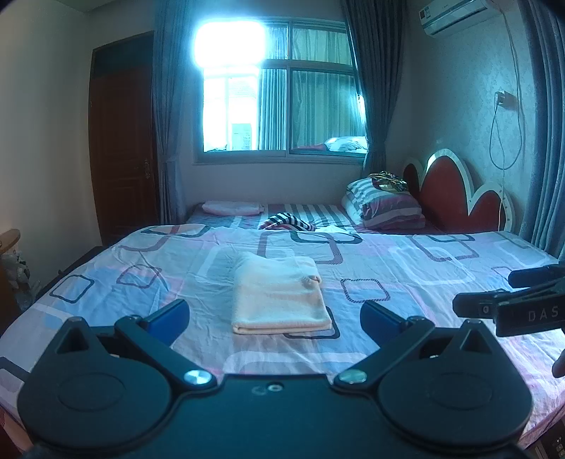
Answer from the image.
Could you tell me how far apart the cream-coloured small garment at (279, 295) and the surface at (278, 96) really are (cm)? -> Roughly 223 cm.
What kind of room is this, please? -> A bedroom
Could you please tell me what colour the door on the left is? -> The door is dark reddish-brown.
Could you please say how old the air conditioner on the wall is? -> Sorry, I can't tell from the photo.
